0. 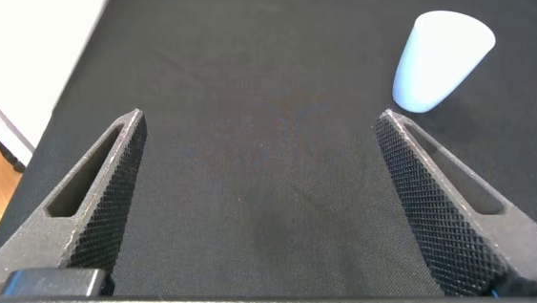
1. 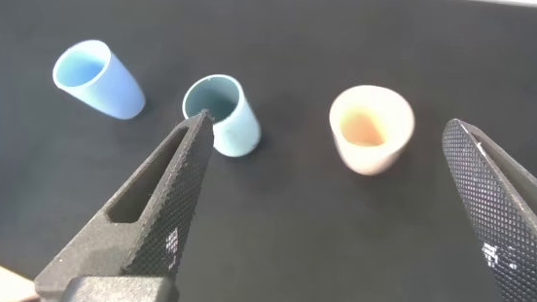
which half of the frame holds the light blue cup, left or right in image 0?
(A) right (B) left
(A)

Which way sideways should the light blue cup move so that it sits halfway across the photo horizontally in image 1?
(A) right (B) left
(A)

